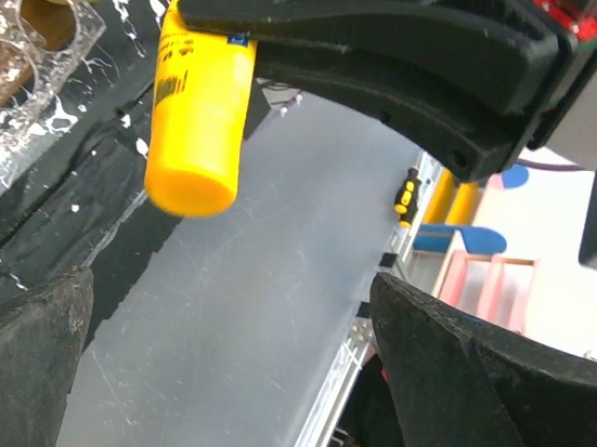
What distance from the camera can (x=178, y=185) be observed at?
136 millimetres

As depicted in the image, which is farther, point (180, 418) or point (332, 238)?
point (332, 238)

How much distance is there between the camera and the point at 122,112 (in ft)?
1.384

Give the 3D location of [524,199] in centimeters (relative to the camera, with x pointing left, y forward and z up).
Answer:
(-126.4, 282.5, 13.6)

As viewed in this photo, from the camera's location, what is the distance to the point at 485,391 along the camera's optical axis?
0.086 m

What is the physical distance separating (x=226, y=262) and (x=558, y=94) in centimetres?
43.4

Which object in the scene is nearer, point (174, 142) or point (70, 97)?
point (174, 142)

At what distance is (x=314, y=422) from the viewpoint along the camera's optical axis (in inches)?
28.40

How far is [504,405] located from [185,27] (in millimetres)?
154

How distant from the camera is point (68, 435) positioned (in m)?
0.392

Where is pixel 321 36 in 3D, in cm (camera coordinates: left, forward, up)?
(-0.7, 15.9, 6.3)

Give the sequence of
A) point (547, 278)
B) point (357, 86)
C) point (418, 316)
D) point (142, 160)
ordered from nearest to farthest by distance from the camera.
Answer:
1. point (418, 316)
2. point (357, 86)
3. point (142, 160)
4. point (547, 278)

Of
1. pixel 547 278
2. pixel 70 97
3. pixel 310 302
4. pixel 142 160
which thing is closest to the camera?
pixel 70 97

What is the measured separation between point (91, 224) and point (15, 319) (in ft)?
1.100

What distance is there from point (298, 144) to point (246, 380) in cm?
31.5

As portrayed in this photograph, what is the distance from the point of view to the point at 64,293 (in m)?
0.118

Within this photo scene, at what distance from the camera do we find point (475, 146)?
0.529 ft

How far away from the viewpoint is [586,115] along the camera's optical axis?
0.510 ft

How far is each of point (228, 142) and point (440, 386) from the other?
0.287 feet

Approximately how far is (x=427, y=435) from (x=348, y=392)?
728 millimetres

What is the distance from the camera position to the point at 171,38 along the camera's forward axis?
0.165 metres

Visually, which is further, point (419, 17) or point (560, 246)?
point (560, 246)

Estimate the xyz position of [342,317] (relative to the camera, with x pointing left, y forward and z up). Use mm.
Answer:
(-68, 765, -150)
